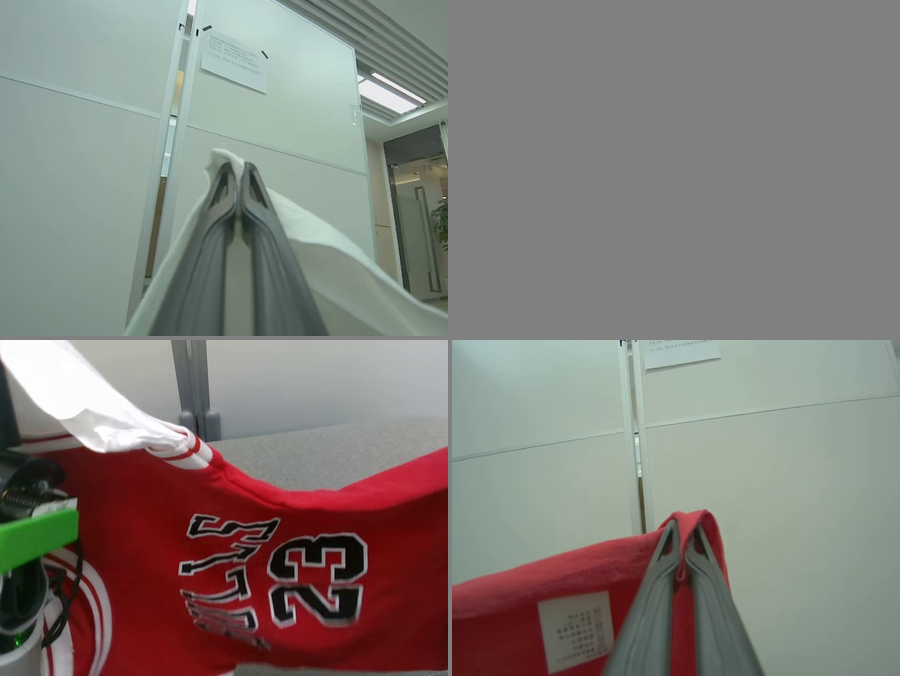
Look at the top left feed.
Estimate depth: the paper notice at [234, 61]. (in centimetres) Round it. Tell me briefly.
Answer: The paper notice at [234, 61] has a depth from the camera of 103 centimetres.
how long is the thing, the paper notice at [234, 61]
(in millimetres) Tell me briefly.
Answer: From one end to the other, the paper notice at [234, 61] is roughly 311 millimetres.
